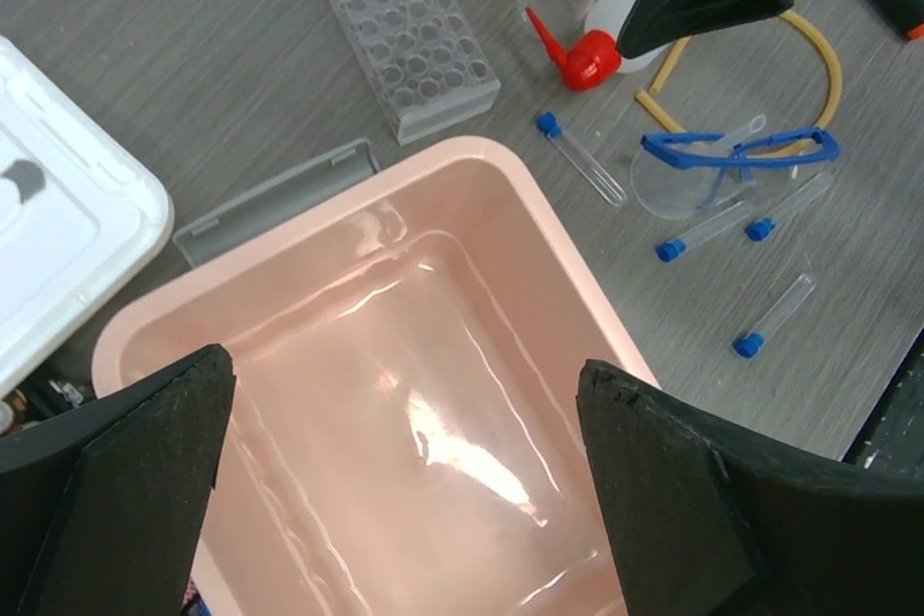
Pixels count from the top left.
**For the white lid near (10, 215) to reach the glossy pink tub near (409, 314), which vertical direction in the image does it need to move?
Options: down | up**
down

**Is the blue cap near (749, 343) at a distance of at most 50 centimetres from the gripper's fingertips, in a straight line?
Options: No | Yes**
Yes

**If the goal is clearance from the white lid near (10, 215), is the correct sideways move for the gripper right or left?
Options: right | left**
right

